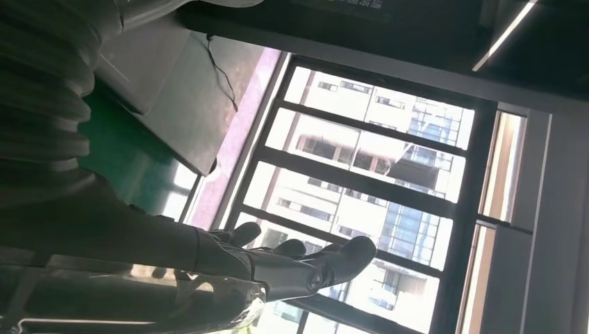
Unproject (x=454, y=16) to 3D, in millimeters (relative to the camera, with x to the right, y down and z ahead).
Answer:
(208, -200, 383)

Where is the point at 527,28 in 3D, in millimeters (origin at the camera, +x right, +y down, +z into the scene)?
(287, -175, 363)

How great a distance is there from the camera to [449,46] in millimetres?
375

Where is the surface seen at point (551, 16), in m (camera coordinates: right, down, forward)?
(0.315, -0.188, 0.362)

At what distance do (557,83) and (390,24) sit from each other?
0.675 feet

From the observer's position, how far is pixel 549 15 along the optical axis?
0.363m

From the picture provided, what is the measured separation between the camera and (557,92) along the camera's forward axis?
340mm

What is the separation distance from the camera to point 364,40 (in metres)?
0.396

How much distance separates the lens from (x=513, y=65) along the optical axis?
0.354 m

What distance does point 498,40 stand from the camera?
36.5 centimetres

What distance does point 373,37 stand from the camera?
395 mm

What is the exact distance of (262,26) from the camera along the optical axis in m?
0.415

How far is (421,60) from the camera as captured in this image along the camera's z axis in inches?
14.86
